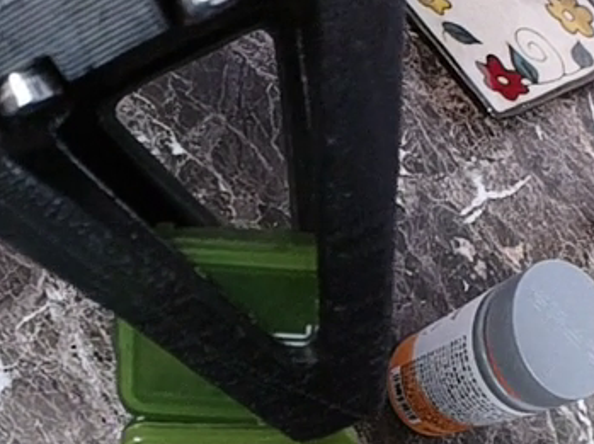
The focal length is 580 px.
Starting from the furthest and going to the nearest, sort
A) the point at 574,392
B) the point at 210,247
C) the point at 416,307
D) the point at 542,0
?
the point at 542,0, the point at 416,307, the point at 574,392, the point at 210,247

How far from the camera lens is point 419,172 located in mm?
337

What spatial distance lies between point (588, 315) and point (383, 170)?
165 millimetres

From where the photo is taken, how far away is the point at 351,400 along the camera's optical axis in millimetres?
82

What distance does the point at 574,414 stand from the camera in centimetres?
30.0

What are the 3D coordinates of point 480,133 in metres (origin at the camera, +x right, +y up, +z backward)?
(0.120, 0.057, -0.366)

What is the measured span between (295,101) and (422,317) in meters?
0.222

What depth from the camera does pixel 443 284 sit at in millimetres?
310

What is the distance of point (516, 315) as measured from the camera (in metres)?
0.186

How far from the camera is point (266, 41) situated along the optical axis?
0.347 meters

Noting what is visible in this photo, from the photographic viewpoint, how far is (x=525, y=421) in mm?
290

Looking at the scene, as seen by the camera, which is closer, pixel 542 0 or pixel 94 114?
pixel 94 114

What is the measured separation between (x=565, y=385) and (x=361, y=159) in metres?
0.155

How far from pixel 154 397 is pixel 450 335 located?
0.162m

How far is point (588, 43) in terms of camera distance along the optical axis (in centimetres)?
43.3

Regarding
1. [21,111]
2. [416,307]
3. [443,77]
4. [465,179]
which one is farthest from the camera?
[443,77]

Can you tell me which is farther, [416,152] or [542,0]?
[542,0]

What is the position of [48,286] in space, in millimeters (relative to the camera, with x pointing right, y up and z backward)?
(-114, -30, -250)

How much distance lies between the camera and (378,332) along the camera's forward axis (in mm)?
78

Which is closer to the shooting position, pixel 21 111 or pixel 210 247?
pixel 21 111

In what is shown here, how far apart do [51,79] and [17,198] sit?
0.55 inches

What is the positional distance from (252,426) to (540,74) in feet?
1.245

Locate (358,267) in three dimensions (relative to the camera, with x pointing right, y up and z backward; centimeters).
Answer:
(0.8, -0.6, -7.3)
